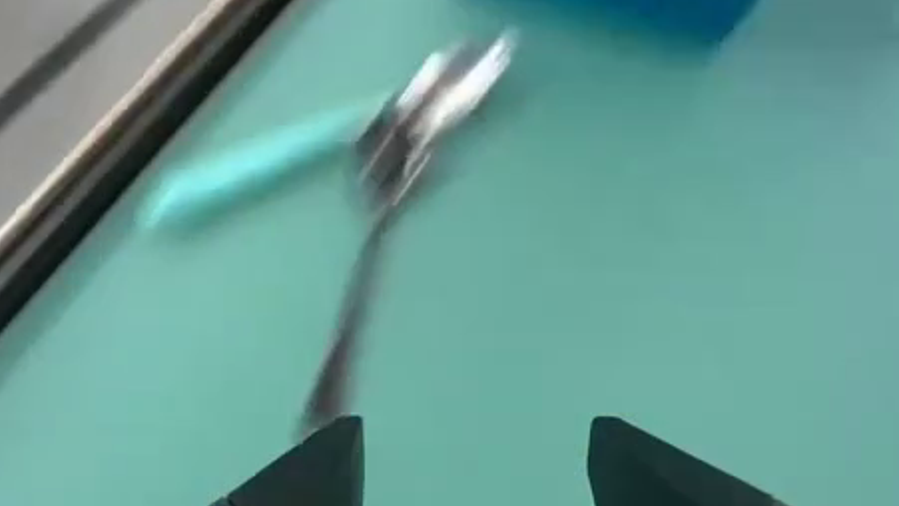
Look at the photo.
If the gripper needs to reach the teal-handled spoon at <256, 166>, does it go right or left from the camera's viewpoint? left
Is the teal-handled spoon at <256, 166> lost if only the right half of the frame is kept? yes
